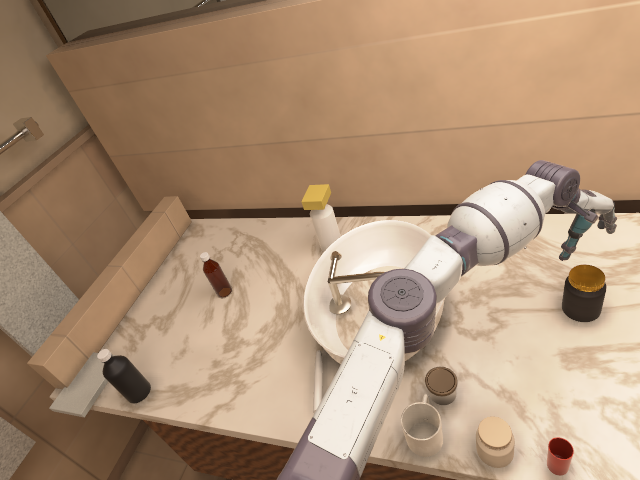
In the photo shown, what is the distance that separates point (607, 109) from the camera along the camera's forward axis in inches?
49.85

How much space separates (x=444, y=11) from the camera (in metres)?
1.211

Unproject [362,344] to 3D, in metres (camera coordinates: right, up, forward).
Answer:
(0.067, -0.165, 0.720)

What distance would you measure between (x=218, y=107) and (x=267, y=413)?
1.044 metres

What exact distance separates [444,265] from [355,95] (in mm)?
822

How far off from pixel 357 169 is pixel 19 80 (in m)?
1.293

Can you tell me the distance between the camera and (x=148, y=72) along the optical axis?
1.602m

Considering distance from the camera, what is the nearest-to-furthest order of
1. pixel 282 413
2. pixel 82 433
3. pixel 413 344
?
pixel 413 344
pixel 282 413
pixel 82 433

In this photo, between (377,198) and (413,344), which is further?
(377,198)

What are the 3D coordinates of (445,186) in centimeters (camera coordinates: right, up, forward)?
(43.7, 18.6, 158.6)

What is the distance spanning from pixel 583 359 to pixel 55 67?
6.439ft

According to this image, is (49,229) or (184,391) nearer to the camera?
(184,391)

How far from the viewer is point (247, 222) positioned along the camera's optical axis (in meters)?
1.864

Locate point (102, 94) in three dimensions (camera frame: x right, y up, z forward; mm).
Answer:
(-824, 551, 1728)

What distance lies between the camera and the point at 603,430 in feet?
3.164

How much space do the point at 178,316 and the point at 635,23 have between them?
5.059 feet

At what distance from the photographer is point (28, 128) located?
154.4 centimetres

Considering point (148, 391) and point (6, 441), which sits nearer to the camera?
point (148, 391)

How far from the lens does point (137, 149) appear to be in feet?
6.156

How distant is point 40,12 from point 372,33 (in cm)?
132.7

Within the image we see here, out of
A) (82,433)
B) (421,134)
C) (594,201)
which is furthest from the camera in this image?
(82,433)

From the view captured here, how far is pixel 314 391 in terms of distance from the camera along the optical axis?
1183 millimetres

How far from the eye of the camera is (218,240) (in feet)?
5.972
